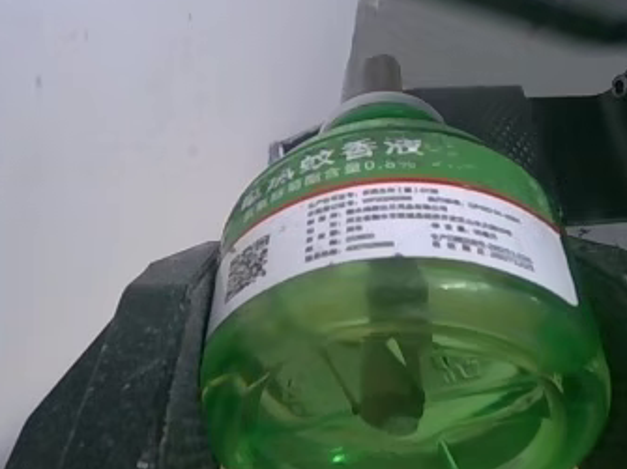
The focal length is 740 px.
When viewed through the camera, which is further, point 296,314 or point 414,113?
point 414,113

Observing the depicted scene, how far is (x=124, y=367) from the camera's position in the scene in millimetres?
68

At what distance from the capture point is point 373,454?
0.08m

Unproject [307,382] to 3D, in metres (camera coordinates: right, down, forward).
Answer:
(-0.001, 0.014, 0.073)

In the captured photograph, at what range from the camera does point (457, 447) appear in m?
0.08

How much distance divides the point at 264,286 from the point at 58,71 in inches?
12.19

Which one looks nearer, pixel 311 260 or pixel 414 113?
pixel 311 260

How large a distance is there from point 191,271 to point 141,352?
0.01 m

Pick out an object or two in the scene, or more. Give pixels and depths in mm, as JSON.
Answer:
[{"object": "green liquid bottle", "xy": [403, 322], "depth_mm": 66}]

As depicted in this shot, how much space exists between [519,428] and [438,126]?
1.37 inches

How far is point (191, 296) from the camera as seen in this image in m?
0.08

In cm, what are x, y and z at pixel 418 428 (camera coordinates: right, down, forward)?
(1.1, 2.1, 7.8)

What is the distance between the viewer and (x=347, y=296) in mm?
67

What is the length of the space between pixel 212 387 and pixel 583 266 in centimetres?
4.1

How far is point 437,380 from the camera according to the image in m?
0.07

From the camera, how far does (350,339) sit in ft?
0.22

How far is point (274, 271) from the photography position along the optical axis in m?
0.07
